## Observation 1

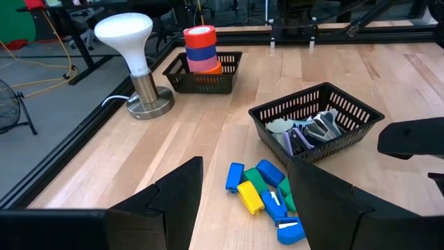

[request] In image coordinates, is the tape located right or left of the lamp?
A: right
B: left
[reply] A: right
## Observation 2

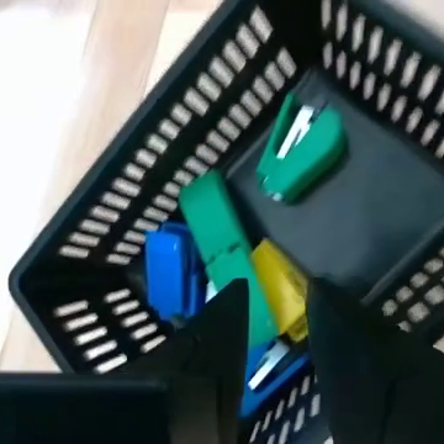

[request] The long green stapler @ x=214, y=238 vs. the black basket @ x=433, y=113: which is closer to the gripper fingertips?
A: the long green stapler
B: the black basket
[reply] A: the long green stapler
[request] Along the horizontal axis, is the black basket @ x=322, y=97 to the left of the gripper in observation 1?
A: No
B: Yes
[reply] A: No
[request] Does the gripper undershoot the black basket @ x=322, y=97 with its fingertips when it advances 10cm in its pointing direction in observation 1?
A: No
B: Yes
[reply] B: Yes
